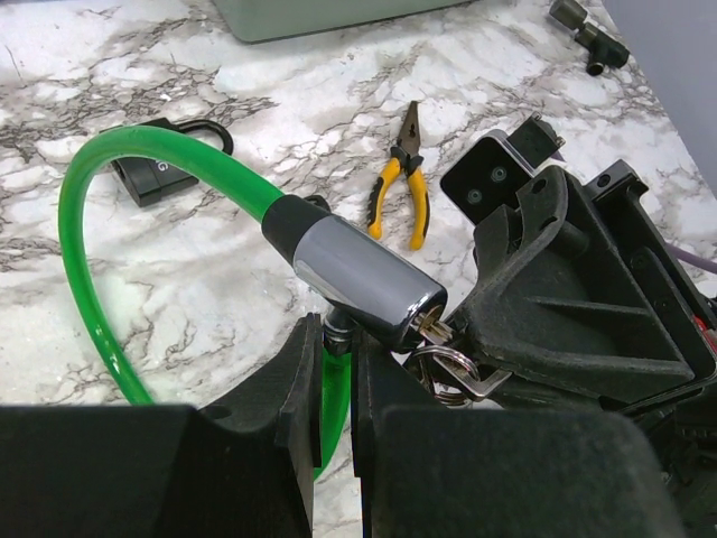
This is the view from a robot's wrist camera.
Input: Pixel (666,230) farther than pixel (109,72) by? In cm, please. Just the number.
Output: 20
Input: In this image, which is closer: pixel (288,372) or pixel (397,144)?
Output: pixel (288,372)
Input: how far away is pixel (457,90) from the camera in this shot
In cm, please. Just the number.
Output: 48
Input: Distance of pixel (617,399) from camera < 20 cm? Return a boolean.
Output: true
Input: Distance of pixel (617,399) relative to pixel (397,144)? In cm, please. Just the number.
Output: 33
